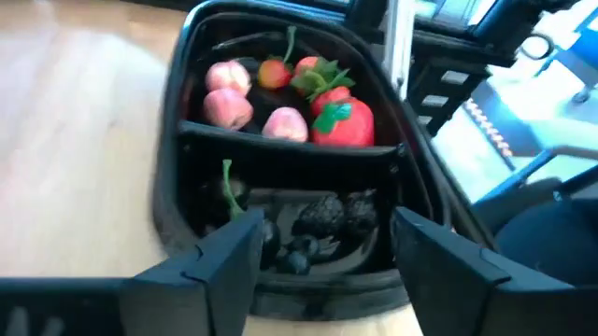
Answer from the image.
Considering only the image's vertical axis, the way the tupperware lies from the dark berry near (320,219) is down.
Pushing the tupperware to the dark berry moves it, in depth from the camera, farther
